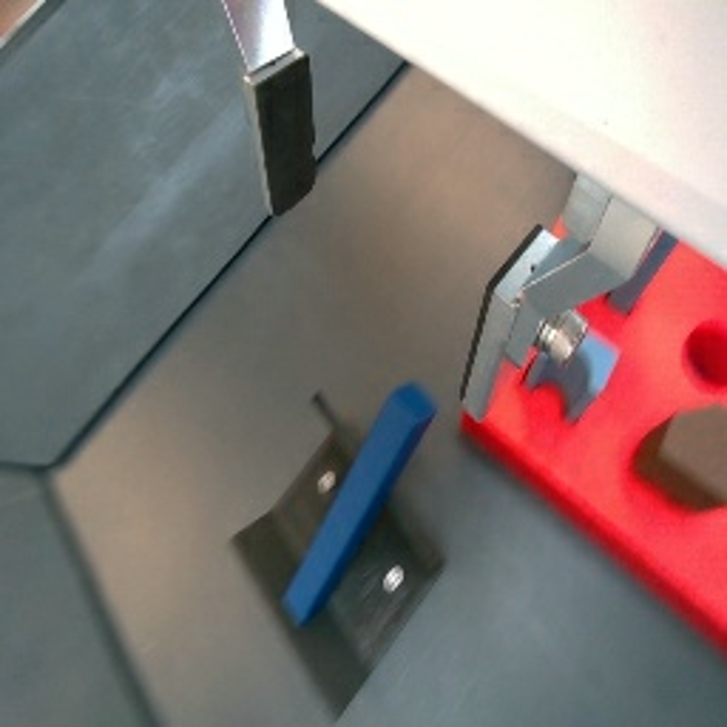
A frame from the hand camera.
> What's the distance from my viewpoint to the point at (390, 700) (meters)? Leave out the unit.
0.317
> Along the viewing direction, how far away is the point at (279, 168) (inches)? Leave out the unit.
6.2
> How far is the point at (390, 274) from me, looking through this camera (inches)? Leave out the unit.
15.9
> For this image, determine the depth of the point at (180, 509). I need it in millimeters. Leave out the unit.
381
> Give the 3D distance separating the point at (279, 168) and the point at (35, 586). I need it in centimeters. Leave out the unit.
36.1
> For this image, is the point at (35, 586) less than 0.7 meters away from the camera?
Yes
